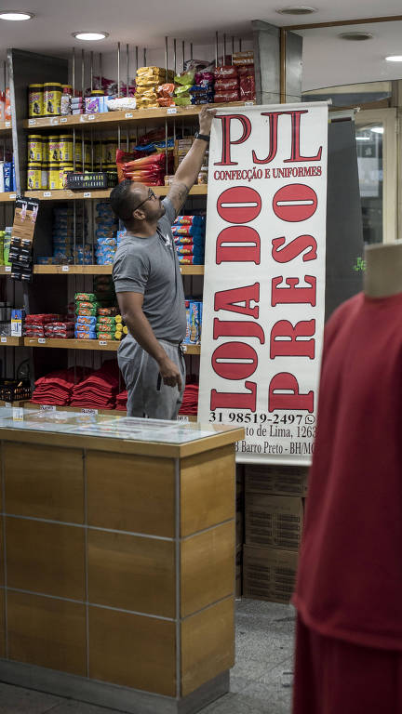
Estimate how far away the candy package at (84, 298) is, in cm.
543.0
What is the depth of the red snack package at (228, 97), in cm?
485.2
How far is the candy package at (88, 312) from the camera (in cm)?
542.2
